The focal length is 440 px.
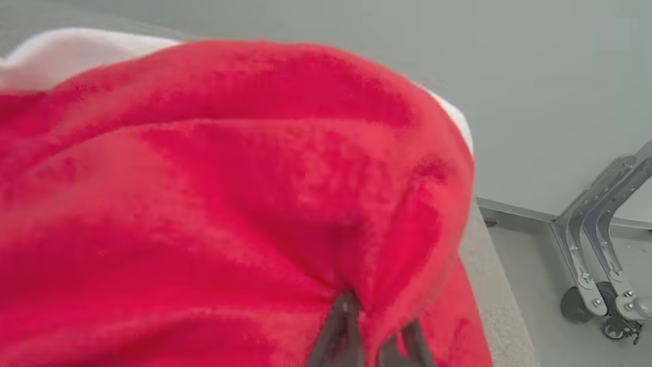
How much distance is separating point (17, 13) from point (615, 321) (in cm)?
86.0

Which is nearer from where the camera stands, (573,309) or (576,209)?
(573,309)

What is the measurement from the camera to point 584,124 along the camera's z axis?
69.5cm

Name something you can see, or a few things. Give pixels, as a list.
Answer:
- red garment [104,261]

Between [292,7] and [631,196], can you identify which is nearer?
[292,7]

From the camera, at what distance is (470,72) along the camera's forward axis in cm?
62.8

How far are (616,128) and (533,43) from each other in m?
0.238

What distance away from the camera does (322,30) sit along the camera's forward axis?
0.582 meters

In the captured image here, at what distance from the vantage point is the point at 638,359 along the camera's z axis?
0.683m

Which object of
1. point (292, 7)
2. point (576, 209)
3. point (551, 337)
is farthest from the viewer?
point (576, 209)

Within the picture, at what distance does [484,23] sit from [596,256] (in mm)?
495

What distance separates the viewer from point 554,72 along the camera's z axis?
24.76 inches

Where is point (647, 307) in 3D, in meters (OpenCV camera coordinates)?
(0.565, 0.212, 0.706)

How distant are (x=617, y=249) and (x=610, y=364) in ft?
1.016

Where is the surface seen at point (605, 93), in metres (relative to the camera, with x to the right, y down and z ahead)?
(0.417, -0.136, 0.656)

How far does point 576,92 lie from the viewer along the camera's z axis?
652 mm

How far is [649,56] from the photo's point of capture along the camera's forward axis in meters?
0.615

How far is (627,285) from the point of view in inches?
29.02
